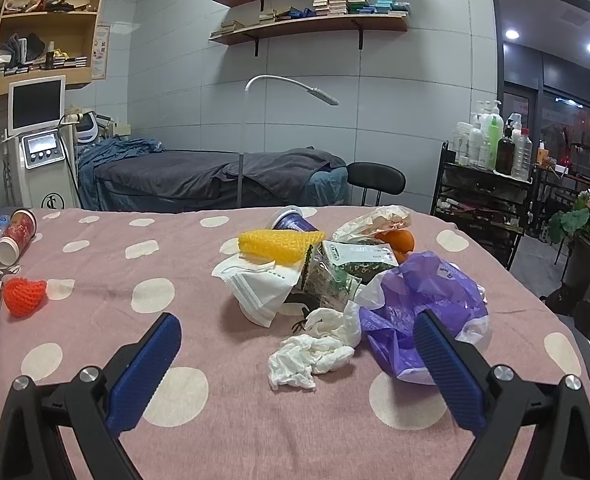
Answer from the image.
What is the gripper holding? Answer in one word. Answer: Nothing
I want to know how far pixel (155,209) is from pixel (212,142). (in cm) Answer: Roughly 84.1 centimetres
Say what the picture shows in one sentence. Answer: Two gripper fingers with blue pads reach over a table with a pink dotted cloth, where a pile of wrappers, crumpled tissue and a purple plastic bag sits.
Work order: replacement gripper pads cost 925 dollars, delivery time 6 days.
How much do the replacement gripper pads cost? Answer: 925 dollars
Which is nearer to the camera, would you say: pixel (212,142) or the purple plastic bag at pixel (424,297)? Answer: The purple plastic bag at pixel (424,297)
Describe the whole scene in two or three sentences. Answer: A table covered in a pink cloth with pale dots holds a cluttered pile that includes a purple bag, crumpled white tissue, wrappers and a yellow corn-like item. Behind it are a bed with grey and blue covers, a black chair, a lamp on a bent arm and a black rack of bottles. Wooden shelves hang on the grey panelled wall, and a machine with a screen stands on the left.
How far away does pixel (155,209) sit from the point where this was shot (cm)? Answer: Roughly 130.0 centimetres
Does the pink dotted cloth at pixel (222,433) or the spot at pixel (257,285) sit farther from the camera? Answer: The spot at pixel (257,285)
